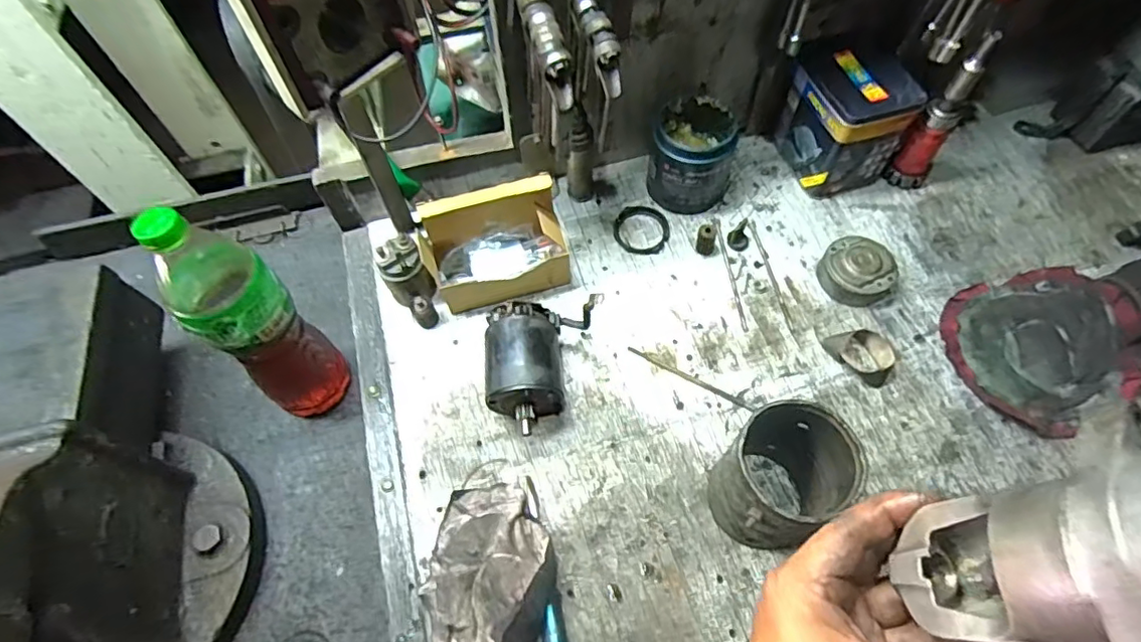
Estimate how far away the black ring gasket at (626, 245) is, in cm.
66.8
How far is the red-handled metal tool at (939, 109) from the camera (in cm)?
61.6
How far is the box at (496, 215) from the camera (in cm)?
59.4
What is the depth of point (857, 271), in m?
0.595
